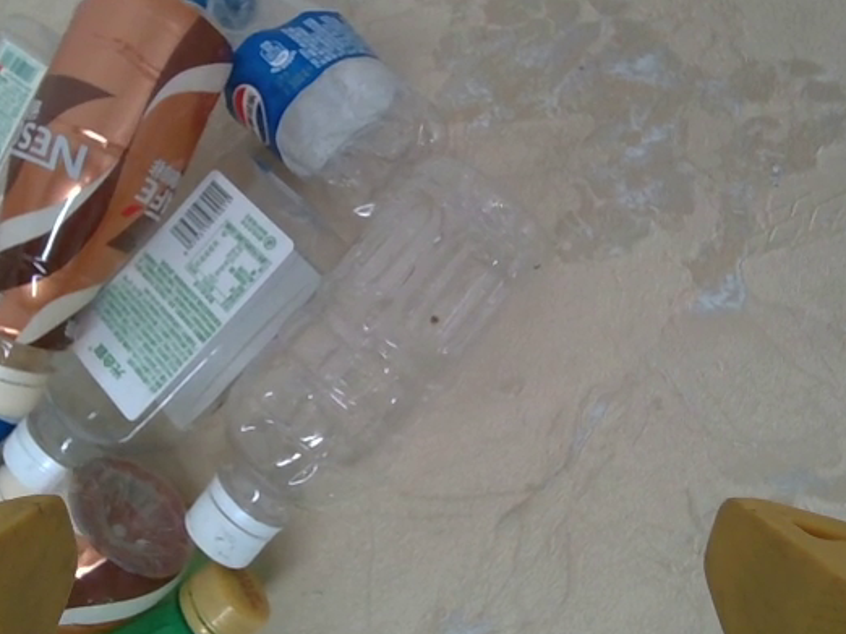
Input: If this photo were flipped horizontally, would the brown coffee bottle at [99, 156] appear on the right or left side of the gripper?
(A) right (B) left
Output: (A) right
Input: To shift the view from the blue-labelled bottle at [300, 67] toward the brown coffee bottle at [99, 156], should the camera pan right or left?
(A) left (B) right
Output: (A) left
